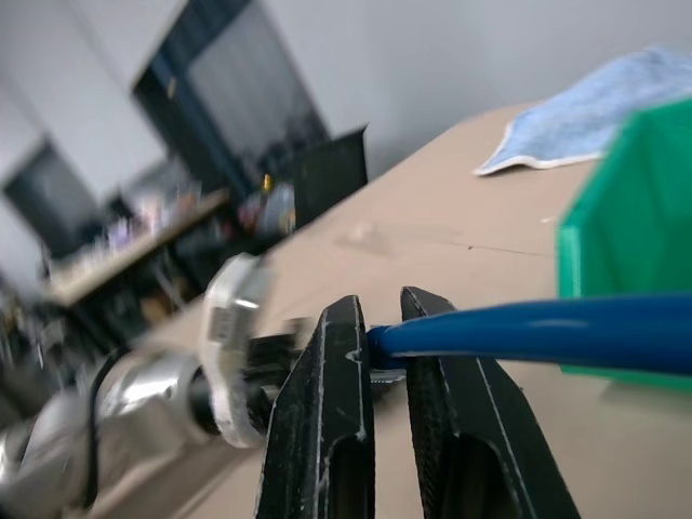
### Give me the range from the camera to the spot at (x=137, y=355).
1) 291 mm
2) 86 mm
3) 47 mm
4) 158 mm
1)

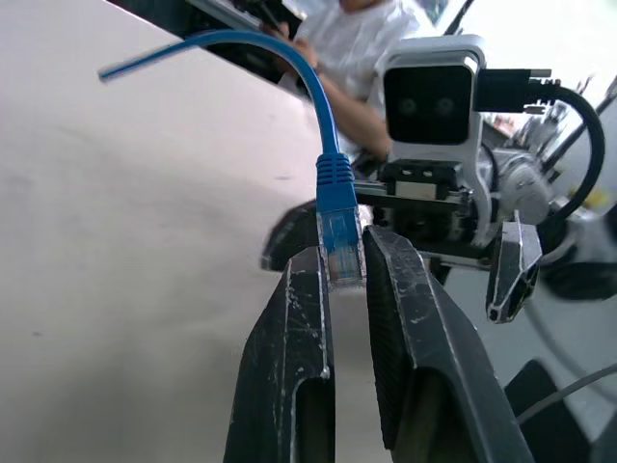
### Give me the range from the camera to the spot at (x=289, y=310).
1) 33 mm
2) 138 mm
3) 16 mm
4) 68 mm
4)

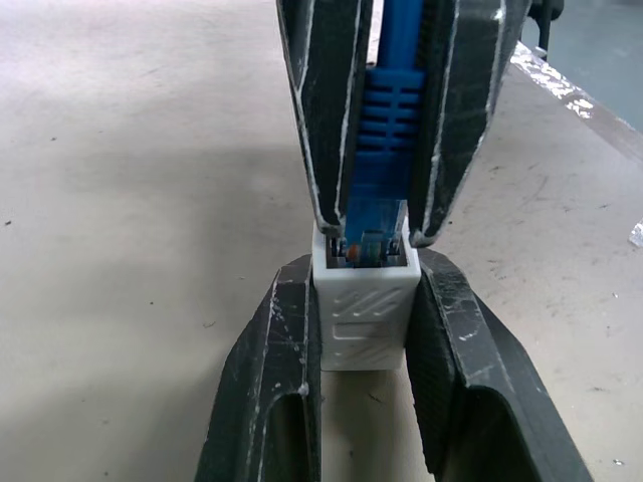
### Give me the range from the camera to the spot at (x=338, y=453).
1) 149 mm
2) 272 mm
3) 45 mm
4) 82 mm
4)

